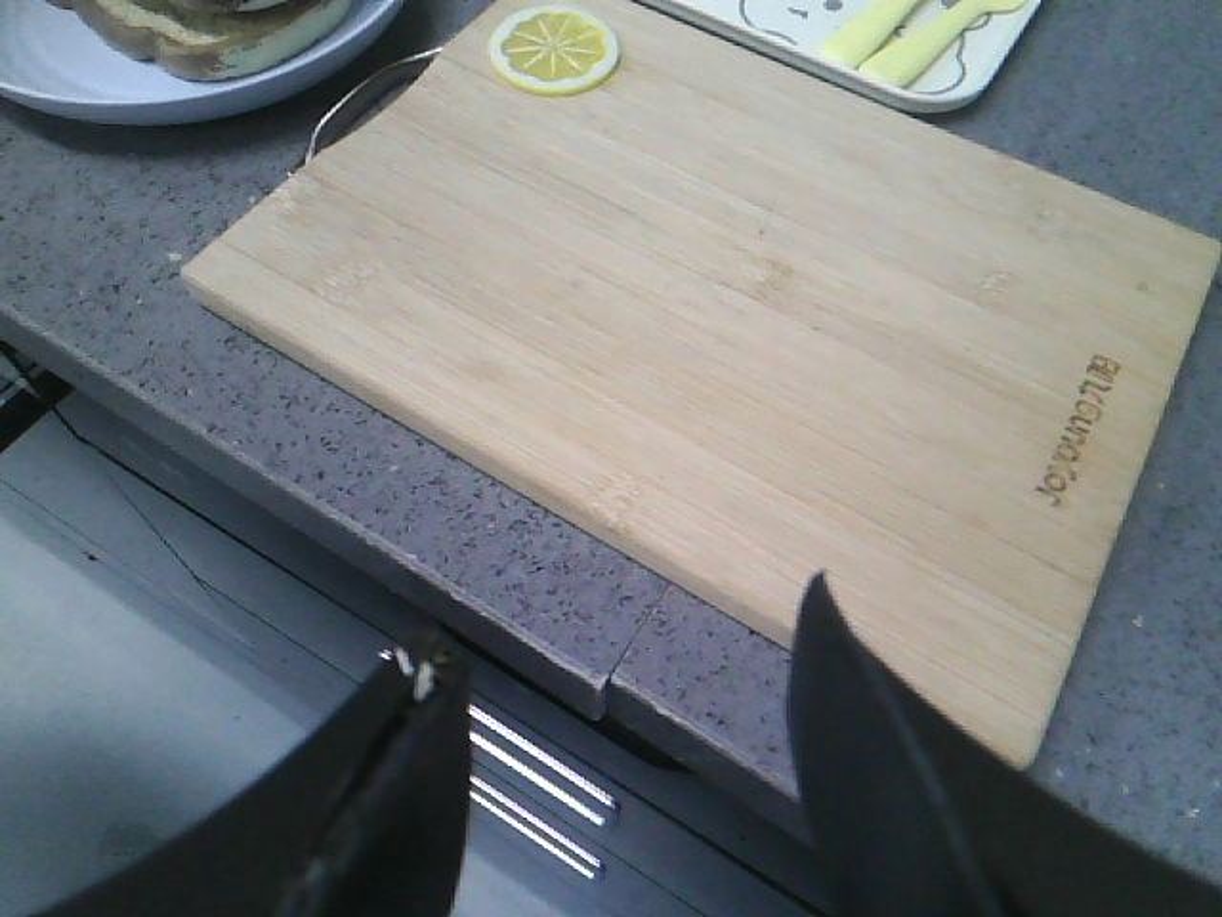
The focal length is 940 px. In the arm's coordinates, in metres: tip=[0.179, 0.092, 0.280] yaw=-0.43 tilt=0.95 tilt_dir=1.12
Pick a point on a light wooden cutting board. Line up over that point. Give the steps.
Light wooden cutting board: pixel (778, 333)
Going straight down, the gripper lands at: (610, 898)
Error right in the image ≈ 0.064 m
Error up in the image ≈ 0.185 m
Image right, in the arm's axes = (cos(yaw), sin(yaw)) = (cos(-0.43), sin(-0.43)) = (0.909, -0.417)
Image up, in the arm's axes = (-sin(yaw), cos(yaw)) = (0.417, 0.909)
Move = error right × image right + error up × image up = 0.064 × (0.909, -0.417) + 0.185 × (0.417, 0.909) = (0.135, 0.141) m
New position = tip + move = (0.179, 0.092) + (0.135, 0.141) = (0.314, 0.233) m
Length of the move = √(0.135² + 0.141²) = 0.195 m
Already lined up (within 0.02 m)? 0.195 ≥ 0.02, so no
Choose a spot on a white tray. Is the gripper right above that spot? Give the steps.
White tray: pixel (978, 58)
Going straight down, the gripper lands at: (610, 898)
Error right in the image ≈ 0.178 m
Error up in the image ≈ 0.360 m
Image right, in the arm's axes = (cos(yaw), sin(yaw)) = (cos(-0.43), sin(-0.43)) = (0.909, -0.417)
Image up, in the arm's axes = (-sin(yaw), cos(yaw)) = (0.417, 0.909)
Move = error right × image right + error up × image up = 0.178 × (0.909, -0.417) + 0.360 × (0.417, 0.909) = (0.312, 0.253) m
New position = tip + move = (0.179, 0.092) + (0.312, 0.253) = (0.491, 0.345) m
Length of the move = √(0.312² + 0.253²) = 0.402 m
Lined up (within 0.02 m)? 0.402 ≥ 0.02, so no
